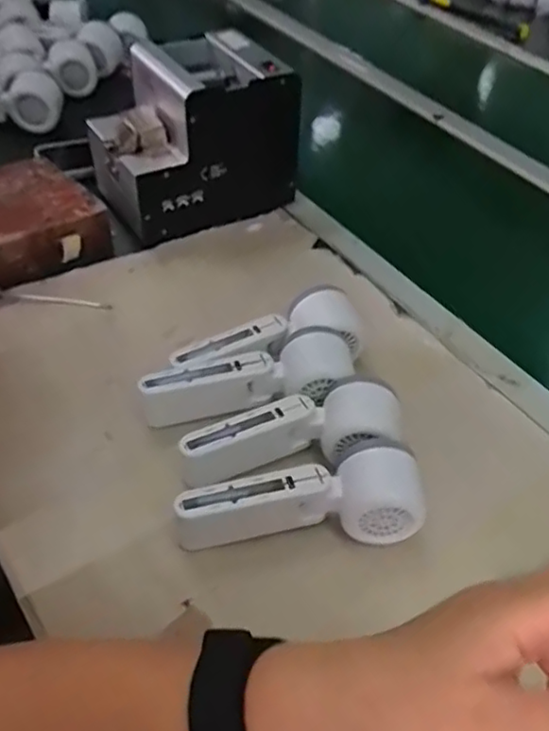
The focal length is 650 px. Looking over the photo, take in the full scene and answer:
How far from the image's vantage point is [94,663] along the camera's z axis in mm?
282

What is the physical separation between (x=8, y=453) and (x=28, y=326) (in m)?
0.13

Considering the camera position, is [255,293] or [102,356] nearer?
[102,356]

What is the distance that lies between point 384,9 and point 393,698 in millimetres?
1704

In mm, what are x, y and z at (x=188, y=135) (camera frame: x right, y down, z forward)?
(-76, -206, 618)

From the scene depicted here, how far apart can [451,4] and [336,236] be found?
0.79 meters

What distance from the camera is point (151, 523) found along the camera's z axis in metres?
0.43

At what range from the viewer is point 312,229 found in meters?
0.71

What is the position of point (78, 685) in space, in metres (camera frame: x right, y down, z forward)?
(-0.084, 0.137, 0.275)

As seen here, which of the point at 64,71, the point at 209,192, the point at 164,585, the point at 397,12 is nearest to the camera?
the point at 164,585

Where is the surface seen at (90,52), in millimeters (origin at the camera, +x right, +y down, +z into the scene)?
(-226, -385, 864)

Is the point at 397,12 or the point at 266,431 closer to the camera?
the point at 266,431

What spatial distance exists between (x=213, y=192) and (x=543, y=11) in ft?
3.18

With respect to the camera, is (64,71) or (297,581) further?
(64,71)

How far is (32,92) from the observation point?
766 mm

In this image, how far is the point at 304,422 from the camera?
1.557 feet

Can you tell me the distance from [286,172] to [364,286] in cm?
15.5

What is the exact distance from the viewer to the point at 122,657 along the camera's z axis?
11.19 inches

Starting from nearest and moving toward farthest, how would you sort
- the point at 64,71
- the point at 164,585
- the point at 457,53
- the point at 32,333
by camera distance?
the point at 164,585
the point at 32,333
the point at 64,71
the point at 457,53

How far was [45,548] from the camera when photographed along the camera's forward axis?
428mm

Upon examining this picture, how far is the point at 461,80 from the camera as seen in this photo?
1922 mm

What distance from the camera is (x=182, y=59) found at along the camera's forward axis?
2.253 feet

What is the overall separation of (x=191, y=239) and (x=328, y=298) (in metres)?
0.20
